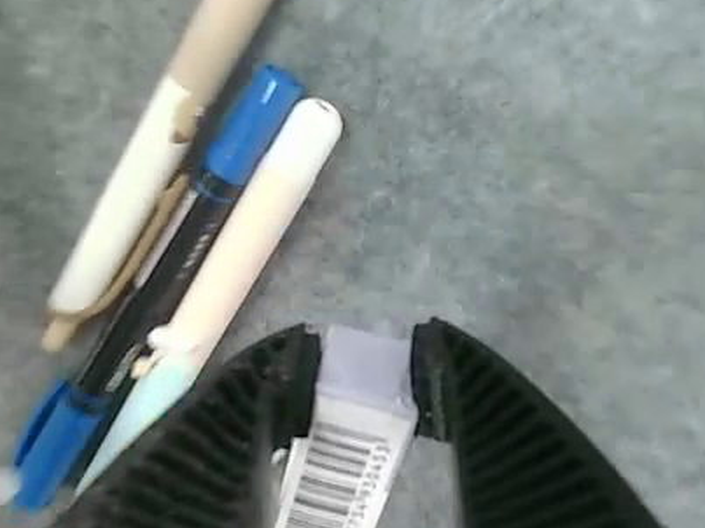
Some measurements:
- If I'm looking through this camera, how far away is the point at [635, 471] (millimetres)?
= 203
- i need the depth for the point at [553, 250]
Measure in millimetres.
= 178
- What's the camera's distance to the point at [562, 201] (millimetres)?
= 173
- So how far away from us is the point at [697, 42] in this picture (millimetres)?
= 155
